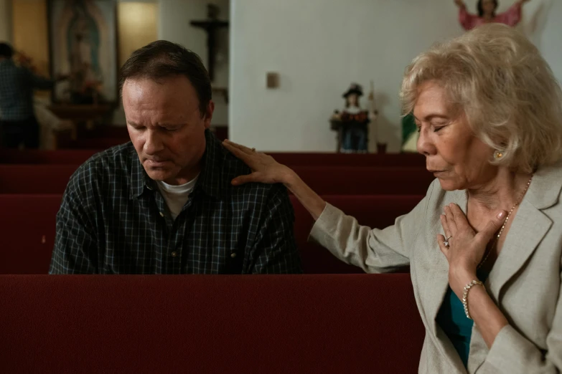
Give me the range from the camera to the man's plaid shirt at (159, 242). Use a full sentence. Seen from the camera, the man's plaid shirt at (159, 242) lies at a depth of 194.2 centimeters.
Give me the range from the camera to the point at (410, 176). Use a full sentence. Seen from the camera, the point at (410, 176) lies at a depth of 288.1 centimeters.
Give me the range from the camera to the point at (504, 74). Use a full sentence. Seen from the camera, the point at (504, 74) lies at a depth of 155.4 centimeters.
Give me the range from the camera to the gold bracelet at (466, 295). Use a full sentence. Seen from the camera, the gold bracelet at (466, 295) lies at a depth of 156.3 centimeters.
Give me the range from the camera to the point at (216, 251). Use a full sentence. Seen from the camera, the point at (216, 251) lies at a depth of 194.7 centimeters.
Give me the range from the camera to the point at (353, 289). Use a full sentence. Seen from the camera, the point at (353, 289) lies at a depth of 166.8 centimeters.
